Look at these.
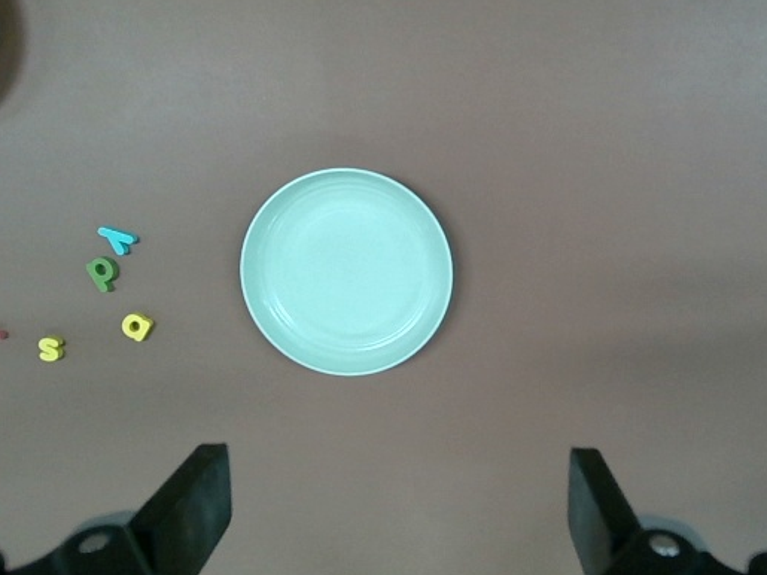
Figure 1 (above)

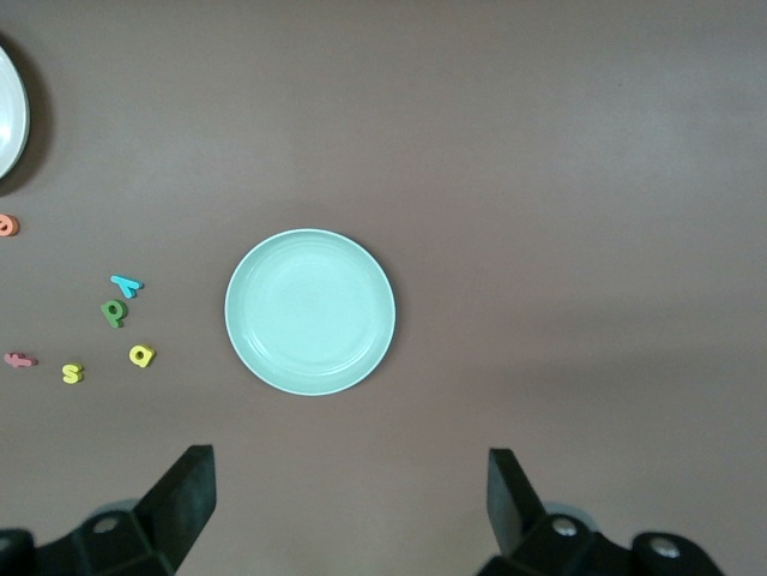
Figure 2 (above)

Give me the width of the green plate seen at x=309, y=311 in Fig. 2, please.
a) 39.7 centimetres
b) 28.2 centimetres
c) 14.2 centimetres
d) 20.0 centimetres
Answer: d) 20.0 centimetres
